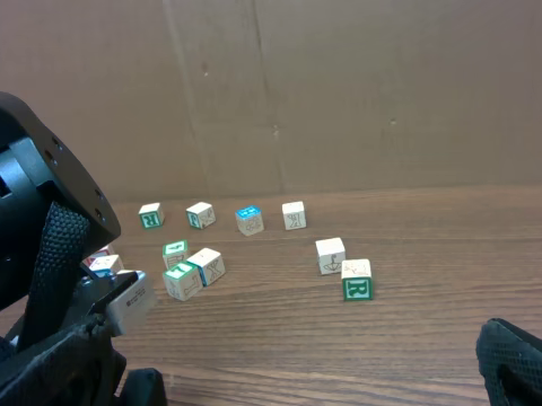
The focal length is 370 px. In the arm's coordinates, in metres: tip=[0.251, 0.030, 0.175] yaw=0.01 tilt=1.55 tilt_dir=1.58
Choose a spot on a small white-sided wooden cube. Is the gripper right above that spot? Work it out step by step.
Small white-sided wooden cube: at (331, 248)
Spot straight below the gripper: below the picture
Error right in the picture ≈ 0.009 m
Error up in the picture ≈ 0.285 m
Picture right, in the arm's axes = (cos(yaw), sin(yaw)) = (cos(0.01), sin(0.01)) = (1.000, 0.010)
Picture up, in the arm's axes = (-sin(yaw), cos(yaw)) = (-0.010, 1.000)
Move = error right * picture right + error up * picture up = 0.009 * (1.000, 0.010) + 0.285 * (-0.010, 1.000) = (0.006, 0.285) m
New position = tip + move = (0.251, 0.030) + (0.006, 0.285) = (0.257, 0.315) m
Length of the move = sqrt(0.006^2 + 0.285^2) = 0.285 m
Lined up (within 0.02 m)? 0.285 >= 0.02, so no
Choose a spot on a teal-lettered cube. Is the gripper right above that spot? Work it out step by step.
Teal-lettered cube: at (356, 266)
Spot straight below the gripper: below the picture
Error right in the picture ≈ 0.032 m
Error up in the picture ≈ 0.245 m
Picture right, in the arm's axes = (cos(yaw), sin(yaw)) = (cos(0.01), sin(0.01)) = (1.000, 0.010)
Picture up, in the arm's axes = (-sin(yaw), cos(yaw)) = (-0.010, 1.000)
Move = error right * picture right + error up * picture up = 0.032 * (1.000, 0.010) + 0.245 * (-0.010, 1.000) = (0.030, 0.245) m
New position = tip + move = (0.251, 0.030) + (0.030, 0.245) = (0.281, 0.275) m
Length of the move = sqrt(0.030^2 + 0.245^2) = 0.247 m
Lined up (within 0.02 m)? 0.247 >= 0.02, so no
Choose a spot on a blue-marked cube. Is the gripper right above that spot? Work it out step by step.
Blue-marked cube: at (251, 224)
Spot straight below the gripper: below the picture
Error right in the picture ≈ -0.103 m
Error up in the picture ≈ 0.396 m
Picture right, in the arm's axes = (cos(yaw), sin(yaw)) = (cos(0.01), sin(0.01)) = (1.000, 0.010)
Picture up, in the arm's axes = (-sin(yaw), cos(yaw)) = (-0.010, 1.000)
Move = error right * picture right + error up * picture up = -0.103 * (1.000, 0.010) + 0.396 * (-0.010, 1.000) = (-0.107, 0.395) m
New position = tip + move = (0.251, 0.030) + (-0.107, 0.395) = (0.144, 0.425) m
Length of the move = sqrt((-0.107)^2 + 0.395^2) = 0.409 m
Lined up (within 0.02 m)? 0.409 >= 0.02, so no
